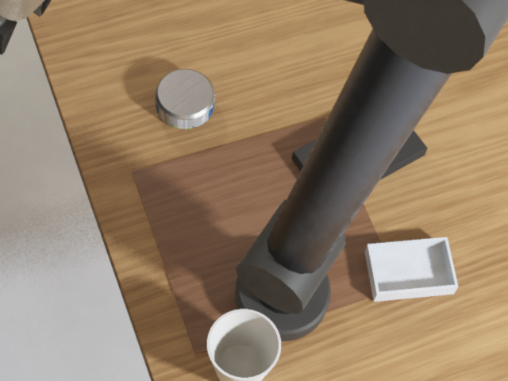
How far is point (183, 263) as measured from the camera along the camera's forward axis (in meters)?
1.45

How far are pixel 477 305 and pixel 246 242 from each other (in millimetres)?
322

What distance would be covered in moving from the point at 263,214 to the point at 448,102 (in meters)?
0.34

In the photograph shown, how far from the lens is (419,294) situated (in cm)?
144.0

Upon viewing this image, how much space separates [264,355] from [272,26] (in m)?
0.53

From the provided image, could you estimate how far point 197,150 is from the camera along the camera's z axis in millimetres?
1530

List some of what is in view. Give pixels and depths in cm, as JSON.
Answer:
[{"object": "can", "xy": [185, 98], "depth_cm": 152.6}]

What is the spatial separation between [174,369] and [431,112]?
539 mm

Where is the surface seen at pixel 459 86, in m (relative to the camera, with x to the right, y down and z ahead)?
(0.307, -0.154, 1.607)

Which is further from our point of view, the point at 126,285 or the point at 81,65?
the point at 81,65

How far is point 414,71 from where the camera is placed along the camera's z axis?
824 mm

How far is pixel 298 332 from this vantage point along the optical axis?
1.38 metres

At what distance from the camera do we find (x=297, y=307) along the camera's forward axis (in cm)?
128.6

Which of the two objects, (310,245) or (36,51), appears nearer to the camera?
(310,245)

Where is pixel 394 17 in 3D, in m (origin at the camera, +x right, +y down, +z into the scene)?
(0.098, -0.122, 0.757)

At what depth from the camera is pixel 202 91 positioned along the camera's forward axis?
1533 millimetres

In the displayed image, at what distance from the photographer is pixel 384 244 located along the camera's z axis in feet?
4.76
